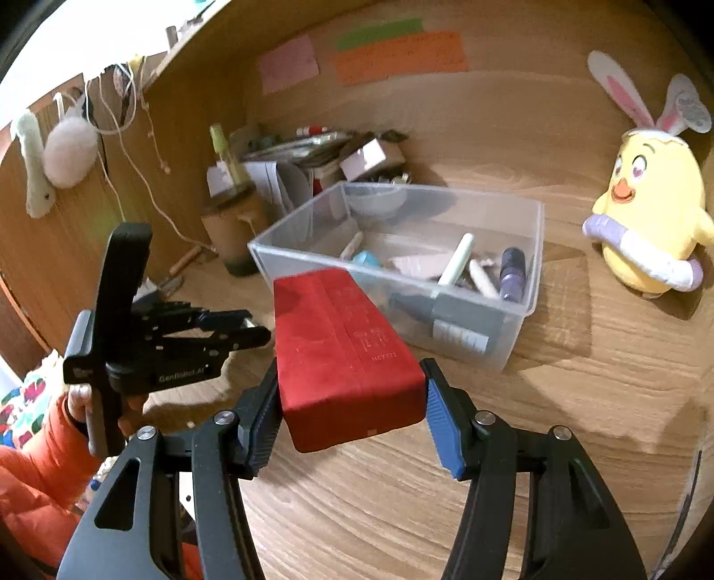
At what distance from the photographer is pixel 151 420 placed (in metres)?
0.211

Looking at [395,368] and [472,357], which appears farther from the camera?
[472,357]

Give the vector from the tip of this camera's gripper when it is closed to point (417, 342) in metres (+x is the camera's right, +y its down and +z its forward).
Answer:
(0.053, 0.001, 0.089)

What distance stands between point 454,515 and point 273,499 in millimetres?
118

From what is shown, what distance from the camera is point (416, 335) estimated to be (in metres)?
0.212

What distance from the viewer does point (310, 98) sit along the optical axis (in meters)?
0.393

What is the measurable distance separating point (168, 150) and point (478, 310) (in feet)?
1.791

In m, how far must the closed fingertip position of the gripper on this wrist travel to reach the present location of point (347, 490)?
0.089

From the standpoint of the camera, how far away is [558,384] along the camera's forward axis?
0.157m

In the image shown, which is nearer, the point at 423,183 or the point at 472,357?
the point at 472,357

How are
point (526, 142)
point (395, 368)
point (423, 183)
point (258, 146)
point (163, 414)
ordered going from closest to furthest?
point (395, 368)
point (163, 414)
point (526, 142)
point (423, 183)
point (258, 146)

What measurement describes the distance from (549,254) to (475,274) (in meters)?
0.123

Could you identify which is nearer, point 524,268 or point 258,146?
point 524,268

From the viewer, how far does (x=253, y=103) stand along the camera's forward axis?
1.483 feet

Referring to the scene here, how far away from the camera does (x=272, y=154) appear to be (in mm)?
377

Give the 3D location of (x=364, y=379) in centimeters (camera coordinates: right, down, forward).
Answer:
(0.5, 3.1, 9.9)

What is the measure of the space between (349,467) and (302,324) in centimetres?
10.4

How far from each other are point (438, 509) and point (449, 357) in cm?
11.7

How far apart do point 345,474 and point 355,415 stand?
0.095 m

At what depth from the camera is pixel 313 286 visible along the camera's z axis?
0.176 meters

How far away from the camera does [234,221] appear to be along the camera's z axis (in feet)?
1.044

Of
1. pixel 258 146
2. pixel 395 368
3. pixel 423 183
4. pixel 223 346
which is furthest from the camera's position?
pixel 258 146

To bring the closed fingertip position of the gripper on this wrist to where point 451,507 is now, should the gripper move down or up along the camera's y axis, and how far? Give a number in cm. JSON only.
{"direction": "down", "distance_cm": 9.0}

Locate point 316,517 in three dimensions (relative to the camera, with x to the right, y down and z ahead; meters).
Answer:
(-0.022, 0.140, 0.133)

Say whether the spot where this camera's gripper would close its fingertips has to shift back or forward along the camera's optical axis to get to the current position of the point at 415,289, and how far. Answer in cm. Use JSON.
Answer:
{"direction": "forward", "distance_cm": 4.5}

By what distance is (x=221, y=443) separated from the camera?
2.47 inches

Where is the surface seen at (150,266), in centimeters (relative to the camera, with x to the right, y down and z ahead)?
(-37.6, -5.7, 41.4)
